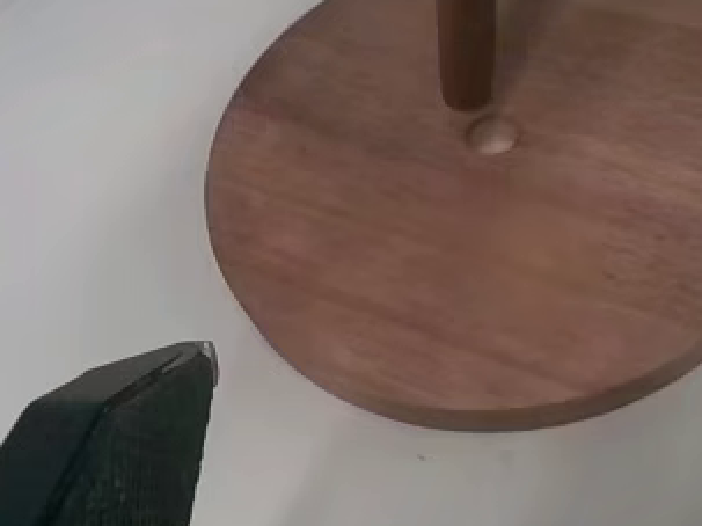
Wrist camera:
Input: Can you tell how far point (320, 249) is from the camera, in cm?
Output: 20.4 cm
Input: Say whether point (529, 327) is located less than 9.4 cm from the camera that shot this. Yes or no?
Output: no
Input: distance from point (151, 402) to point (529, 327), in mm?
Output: 108 mm
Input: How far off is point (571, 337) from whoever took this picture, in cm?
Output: 17.7 cm
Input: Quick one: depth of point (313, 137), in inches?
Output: 8.7 in
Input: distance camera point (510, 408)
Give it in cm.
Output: 17.3 cm
